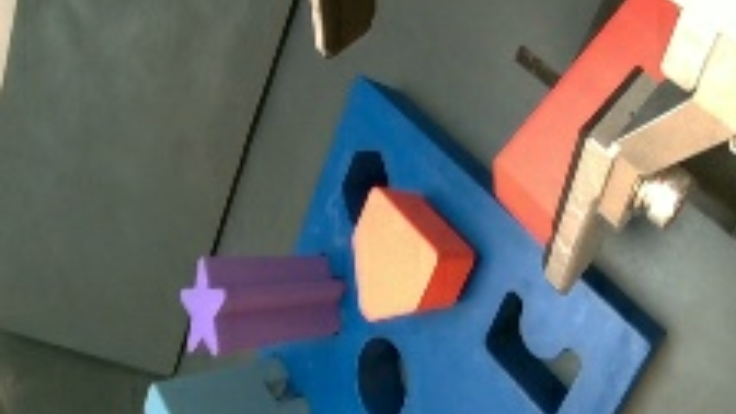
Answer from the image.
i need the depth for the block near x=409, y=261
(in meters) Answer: About 0.273 metres
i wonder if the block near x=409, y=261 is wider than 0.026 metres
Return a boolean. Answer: True
